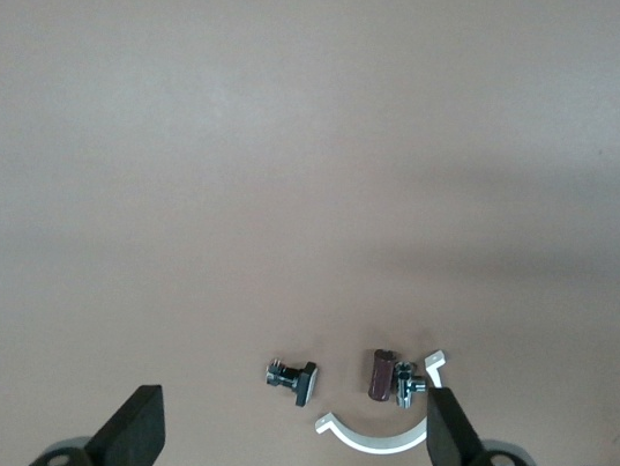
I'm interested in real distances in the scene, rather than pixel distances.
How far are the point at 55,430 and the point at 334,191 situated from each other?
21.56 inches

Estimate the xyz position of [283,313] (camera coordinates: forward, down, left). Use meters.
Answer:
(0.591, 0.107, 0.035)

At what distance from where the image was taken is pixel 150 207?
580 mm

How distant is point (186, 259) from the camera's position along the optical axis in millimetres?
590

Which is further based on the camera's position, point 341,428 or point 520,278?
point 341,428

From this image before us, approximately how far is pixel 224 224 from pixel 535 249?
388 millimetres

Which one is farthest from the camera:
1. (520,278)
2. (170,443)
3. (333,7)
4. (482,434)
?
(170,443)

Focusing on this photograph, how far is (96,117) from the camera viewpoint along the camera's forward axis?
22.16 inches

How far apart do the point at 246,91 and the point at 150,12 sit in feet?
0.470

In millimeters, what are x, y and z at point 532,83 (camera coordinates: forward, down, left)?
(502, -169, -253)

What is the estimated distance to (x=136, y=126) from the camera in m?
0.560

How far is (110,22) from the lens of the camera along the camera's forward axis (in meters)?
0.538

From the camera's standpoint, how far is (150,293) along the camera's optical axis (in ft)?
1.984

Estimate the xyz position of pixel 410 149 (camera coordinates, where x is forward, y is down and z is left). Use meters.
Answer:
(0.531, -0.099, -0.119)

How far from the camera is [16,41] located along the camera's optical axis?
21.83 inches

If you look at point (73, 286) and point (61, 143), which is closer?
point (61, 143)

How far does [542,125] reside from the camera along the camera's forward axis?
509 mm

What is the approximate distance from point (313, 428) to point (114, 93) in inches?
20.14

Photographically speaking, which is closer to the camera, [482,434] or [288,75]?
[288,75]

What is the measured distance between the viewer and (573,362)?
56.3 centimetres

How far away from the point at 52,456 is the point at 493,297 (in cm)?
53.4

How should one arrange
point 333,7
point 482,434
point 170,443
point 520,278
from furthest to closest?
point 170,443, point 482,434, point 520,278, point 333,7

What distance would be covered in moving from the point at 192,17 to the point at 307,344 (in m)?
0.426
